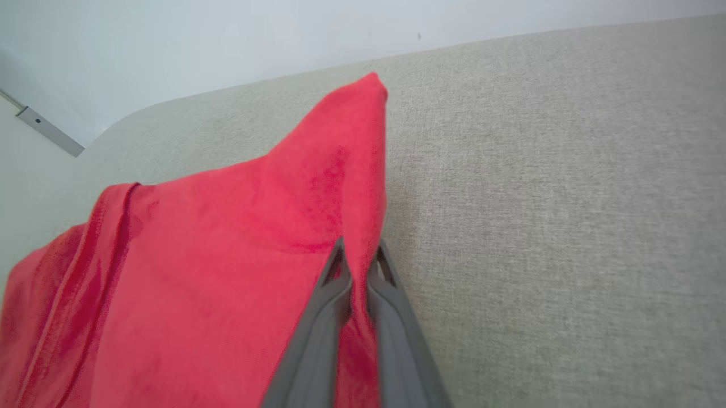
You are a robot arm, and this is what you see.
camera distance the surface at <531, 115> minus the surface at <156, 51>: -17.9 in
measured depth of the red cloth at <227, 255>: 6.6 in
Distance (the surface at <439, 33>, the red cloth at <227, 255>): 20.3 in
